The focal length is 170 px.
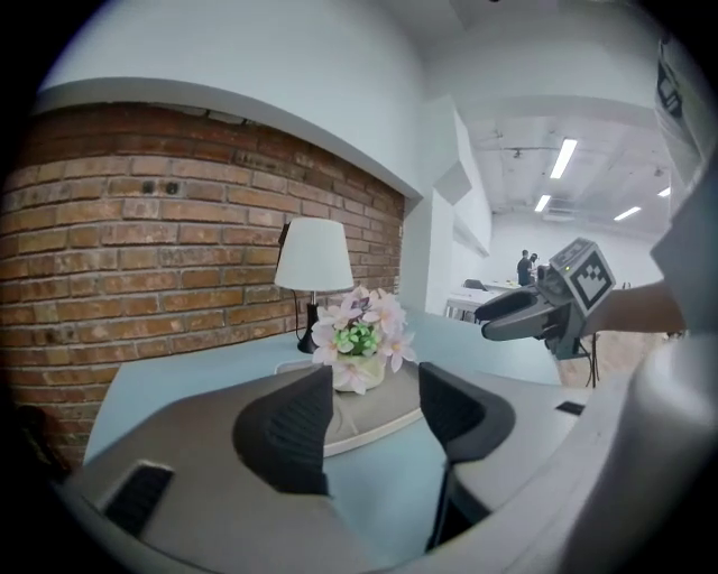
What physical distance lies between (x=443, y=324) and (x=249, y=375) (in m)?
0.712

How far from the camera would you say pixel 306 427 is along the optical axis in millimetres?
63

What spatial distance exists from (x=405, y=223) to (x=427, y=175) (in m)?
0.310

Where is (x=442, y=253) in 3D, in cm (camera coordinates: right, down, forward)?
(48.0, -18.6, 103.2)

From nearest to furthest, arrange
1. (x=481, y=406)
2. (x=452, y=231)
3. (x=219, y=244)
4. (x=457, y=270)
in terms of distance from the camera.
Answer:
(x=481, y=406) < (x=219, y=244) < (x=452, y=231) < (x=457, y=270)

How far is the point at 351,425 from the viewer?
0.216 metres

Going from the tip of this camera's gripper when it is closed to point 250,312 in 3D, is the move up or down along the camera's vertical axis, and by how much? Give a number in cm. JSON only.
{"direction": "down", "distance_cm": 3.6}

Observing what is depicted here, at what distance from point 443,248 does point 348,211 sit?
682mm

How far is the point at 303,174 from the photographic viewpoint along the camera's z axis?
506 millimetres

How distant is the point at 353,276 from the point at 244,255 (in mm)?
447

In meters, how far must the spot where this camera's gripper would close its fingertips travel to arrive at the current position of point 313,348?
0.394

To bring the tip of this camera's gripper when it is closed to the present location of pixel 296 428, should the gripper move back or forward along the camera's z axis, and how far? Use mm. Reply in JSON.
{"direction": "back", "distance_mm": 54}

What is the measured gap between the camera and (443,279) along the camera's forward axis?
43.13 inches

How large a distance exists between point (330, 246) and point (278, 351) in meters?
0.325

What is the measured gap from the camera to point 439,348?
0.490 meters

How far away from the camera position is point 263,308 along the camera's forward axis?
0.477 m

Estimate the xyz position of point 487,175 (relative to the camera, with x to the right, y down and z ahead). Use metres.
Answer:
(2.389, -2.156, 2.633)

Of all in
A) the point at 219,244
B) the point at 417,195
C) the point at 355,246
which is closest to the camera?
the point at 219,244

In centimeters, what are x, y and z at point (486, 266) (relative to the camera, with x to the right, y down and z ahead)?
(330.0, -46.1, 416.2)

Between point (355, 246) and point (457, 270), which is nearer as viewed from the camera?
point (355, 246)

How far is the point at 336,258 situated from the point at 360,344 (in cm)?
21.7

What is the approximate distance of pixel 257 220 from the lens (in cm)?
43.1

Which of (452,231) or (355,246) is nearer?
(355,246)

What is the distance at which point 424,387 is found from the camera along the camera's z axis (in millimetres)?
81

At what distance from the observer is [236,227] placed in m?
0.389

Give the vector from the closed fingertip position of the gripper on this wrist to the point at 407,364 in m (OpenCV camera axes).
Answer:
(0.085, 0.139, 0.257)
